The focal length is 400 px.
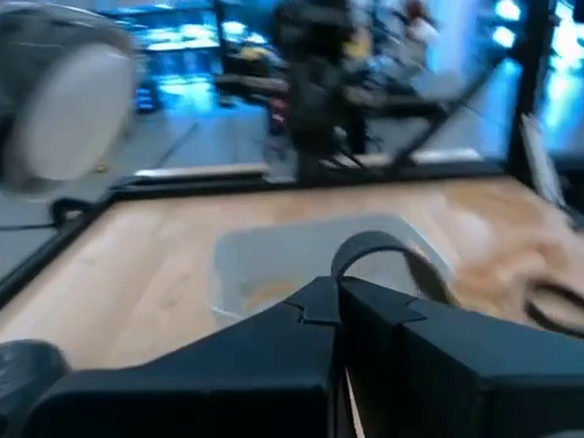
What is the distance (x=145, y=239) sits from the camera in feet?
1.914

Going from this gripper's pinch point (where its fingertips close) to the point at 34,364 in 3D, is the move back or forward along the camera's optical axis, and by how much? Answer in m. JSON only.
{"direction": "forward", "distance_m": 0.211}

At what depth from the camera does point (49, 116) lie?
8.74 inches

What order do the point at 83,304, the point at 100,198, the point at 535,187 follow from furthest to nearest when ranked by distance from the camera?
the point at 100,198 → the point at 535,187 → the point at 83,304

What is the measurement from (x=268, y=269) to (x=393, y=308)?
350 millimetres

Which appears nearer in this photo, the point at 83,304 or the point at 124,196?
the point at 83,304

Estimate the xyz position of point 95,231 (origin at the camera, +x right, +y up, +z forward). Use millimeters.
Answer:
(-309, -20, 619)

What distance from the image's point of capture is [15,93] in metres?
0.212

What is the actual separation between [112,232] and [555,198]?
0.679 metres

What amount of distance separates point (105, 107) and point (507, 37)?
62.1 centimetres

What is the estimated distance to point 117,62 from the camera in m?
0.250

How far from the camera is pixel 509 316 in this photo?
0.371 meters

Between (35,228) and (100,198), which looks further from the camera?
(35,228)

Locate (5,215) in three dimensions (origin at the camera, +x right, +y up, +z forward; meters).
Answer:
(-2.171, 0.022, 2.974)

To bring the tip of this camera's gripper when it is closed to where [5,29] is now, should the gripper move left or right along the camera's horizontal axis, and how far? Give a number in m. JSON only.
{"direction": "left", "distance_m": 0.168}

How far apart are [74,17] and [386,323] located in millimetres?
249

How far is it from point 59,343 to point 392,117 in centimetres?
99.5

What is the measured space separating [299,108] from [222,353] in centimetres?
44.1

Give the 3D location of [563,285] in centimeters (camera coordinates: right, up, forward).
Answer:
(27.7, -6.8, 39.5)

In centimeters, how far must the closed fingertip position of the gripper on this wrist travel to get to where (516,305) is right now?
35.0

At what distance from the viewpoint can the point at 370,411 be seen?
72mm

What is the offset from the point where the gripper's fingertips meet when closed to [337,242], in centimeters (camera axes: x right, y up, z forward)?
(3.8, -0.5, 31.2)

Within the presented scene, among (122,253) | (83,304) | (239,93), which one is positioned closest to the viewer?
(83,304)

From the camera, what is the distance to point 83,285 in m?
0.481

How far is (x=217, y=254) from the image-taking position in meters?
0.377

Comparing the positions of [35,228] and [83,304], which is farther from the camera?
[35,228]

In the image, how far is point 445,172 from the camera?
0.700m
